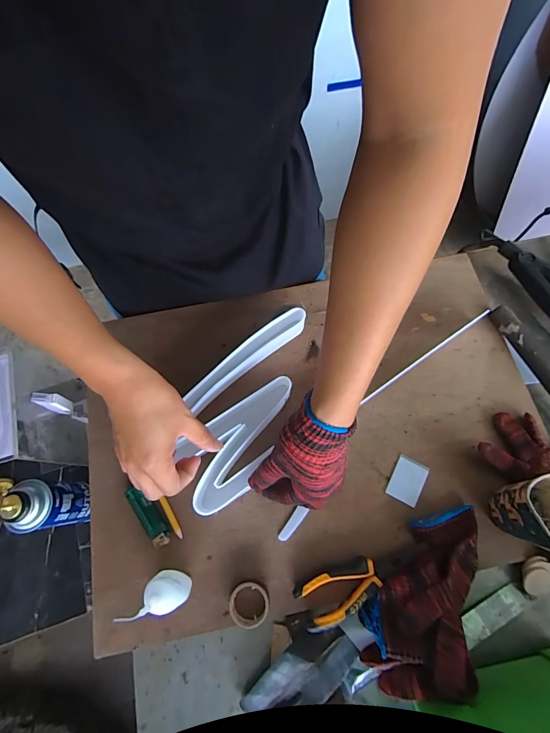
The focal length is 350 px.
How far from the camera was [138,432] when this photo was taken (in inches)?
13.16

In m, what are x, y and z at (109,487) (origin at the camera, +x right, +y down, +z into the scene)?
(-0.212, 0.155, 0.444)

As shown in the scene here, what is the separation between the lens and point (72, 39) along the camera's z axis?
0.167 m

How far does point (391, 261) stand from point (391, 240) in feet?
0.050

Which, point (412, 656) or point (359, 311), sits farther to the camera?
point (412, 656)

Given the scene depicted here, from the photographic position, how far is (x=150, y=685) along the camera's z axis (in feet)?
1.287

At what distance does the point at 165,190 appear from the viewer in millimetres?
270

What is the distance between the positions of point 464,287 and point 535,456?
25.6 cm

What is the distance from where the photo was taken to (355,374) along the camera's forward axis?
307mm

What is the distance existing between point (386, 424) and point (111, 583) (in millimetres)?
389

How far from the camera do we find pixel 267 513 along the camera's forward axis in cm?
43.3

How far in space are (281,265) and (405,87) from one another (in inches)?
10.93

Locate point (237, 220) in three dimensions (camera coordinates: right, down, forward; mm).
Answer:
(-41, -158, 378)

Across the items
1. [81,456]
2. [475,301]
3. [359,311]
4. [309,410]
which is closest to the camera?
[359,311]

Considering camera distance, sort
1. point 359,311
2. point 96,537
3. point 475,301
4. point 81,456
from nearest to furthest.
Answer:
point 359,311
point 96,537
point 475,301
point 81,456

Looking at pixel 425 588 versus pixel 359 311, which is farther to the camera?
pixel 425 588

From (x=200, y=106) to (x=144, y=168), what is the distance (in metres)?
0.063

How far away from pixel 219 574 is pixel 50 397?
0.335m

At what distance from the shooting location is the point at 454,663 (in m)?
0.337

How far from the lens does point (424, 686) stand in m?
0.345

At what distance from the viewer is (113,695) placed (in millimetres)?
938

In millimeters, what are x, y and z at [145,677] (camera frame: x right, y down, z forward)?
(-148, 354, 396)

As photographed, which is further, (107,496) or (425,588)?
(107,496)
